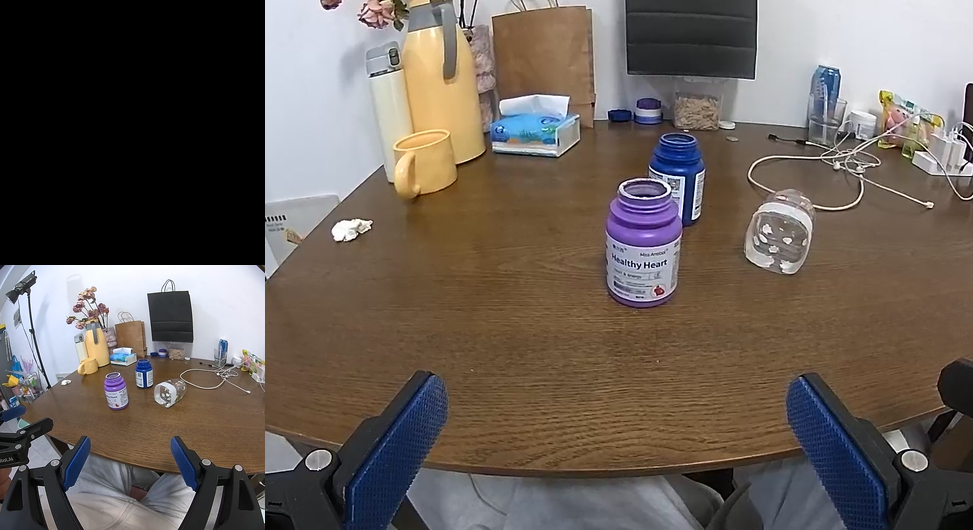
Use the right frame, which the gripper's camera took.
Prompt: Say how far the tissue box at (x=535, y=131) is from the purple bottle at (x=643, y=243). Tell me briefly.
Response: Close to 41.9 cm.

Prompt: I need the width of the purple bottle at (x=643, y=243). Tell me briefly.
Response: I'd put it at 6.0 cm.

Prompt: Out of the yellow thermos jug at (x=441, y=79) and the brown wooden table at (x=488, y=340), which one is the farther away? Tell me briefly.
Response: The yellow thermos jug is further away.

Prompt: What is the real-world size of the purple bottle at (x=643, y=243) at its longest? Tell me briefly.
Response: Probably 10.9 cm.

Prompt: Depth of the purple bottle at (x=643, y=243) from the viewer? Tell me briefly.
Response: I'd say 31.0 cm.

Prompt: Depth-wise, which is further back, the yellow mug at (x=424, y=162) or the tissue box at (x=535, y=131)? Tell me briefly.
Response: The tissue box is more distant.

